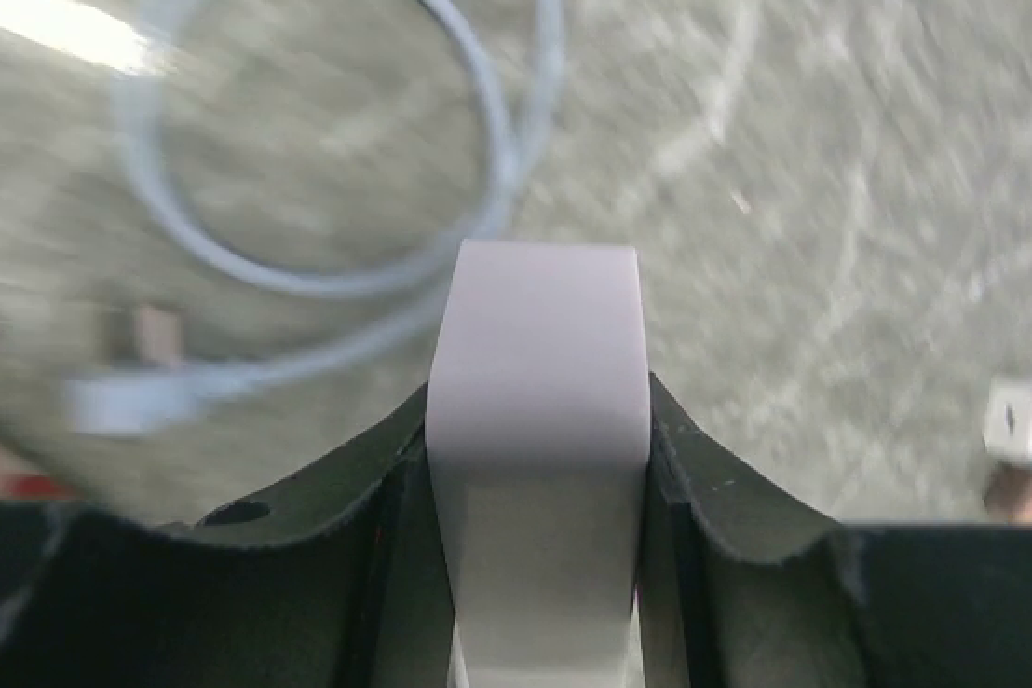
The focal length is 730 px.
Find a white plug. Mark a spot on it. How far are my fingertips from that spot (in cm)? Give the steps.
Where the fingertips would meet: pixel (555, 382), depth ~ 14.9 cm
White plug: pixel (1027, 420), depth ~ 51.4 cm
Ahead = object depth - fingertip depth = 51.4 - 14.9 = 36.5 cm
Right of the fingertips ~ 32.1 cm
Down from the fingertips ~ 7.1 cm
Distance = sqrt(ahead**2 + right**2 + down**2) = sqrt(36.5**2 + 32.1**2 + 7.1**2) = 49.1 cm
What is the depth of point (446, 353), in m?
0.109
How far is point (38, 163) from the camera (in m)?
0.210
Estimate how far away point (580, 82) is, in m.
0.299
